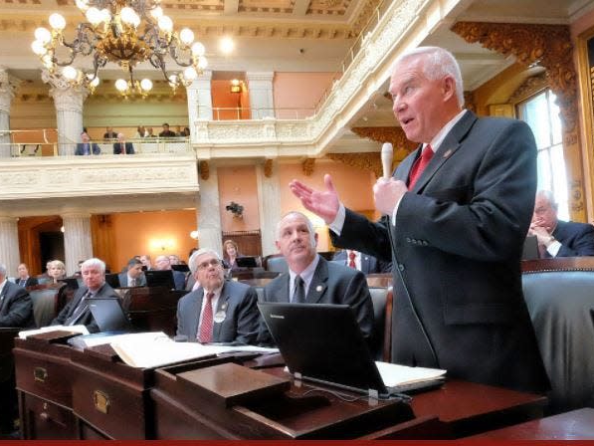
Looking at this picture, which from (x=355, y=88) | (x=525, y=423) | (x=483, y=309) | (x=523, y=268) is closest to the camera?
(x=525, y=423)

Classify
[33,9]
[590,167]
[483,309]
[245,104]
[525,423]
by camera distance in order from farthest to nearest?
[245,104], [33,9], [590,167], [483,309], [525,423]

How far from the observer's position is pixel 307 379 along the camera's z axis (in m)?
1.13

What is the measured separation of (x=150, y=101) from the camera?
1667 cm

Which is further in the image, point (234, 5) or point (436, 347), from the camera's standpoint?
point (234, 5)

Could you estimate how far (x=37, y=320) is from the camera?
14.2 feet

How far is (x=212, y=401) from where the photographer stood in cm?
91

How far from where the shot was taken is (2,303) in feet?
14.1

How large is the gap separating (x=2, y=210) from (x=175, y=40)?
769 cm

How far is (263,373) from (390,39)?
6732mm

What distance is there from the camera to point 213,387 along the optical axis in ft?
3.05

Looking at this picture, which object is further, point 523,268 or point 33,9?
point 33,9

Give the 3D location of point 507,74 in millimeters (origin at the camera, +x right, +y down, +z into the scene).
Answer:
(3146, -2218, 7605)

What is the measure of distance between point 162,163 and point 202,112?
1.97 meters

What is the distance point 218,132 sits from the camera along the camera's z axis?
12.9m

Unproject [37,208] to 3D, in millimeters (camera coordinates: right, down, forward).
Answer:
(-6265, -348, 12407)

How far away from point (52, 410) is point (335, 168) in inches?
503

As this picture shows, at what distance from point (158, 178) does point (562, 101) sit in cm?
928

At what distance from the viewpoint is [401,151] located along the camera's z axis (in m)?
11.7

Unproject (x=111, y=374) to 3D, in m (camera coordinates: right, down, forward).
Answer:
(-0.52, 0.43, 1.44)

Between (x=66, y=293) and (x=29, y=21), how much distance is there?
1080 centimetres

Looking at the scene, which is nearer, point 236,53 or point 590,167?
point 590,167

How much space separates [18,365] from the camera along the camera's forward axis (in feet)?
7.54
